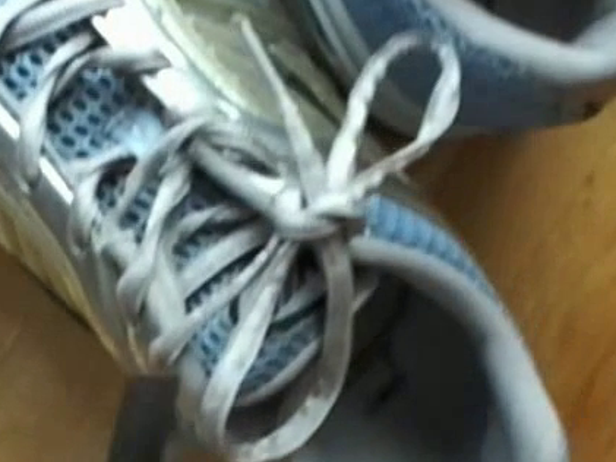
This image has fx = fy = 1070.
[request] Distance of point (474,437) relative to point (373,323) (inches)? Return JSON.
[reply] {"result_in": 1.7}
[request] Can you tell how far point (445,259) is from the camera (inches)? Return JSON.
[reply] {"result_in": 9.7}
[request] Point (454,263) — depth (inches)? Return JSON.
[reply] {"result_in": 9.9}
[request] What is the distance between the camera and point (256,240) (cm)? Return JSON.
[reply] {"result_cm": 22.7}
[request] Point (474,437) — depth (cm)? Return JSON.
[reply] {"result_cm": 28.5}
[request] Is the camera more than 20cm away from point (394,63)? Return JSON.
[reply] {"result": true}
